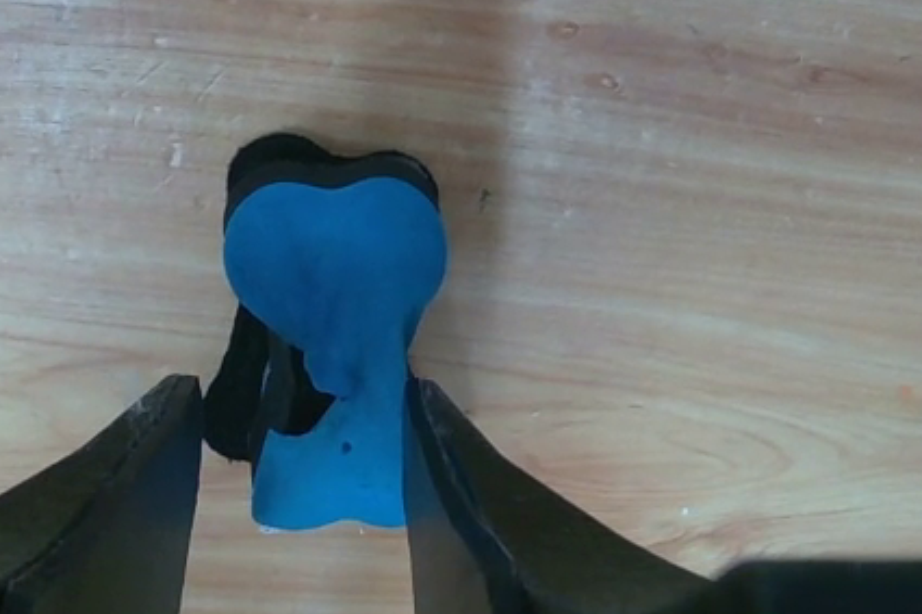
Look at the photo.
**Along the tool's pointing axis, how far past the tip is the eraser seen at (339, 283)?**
1.5 centimetres

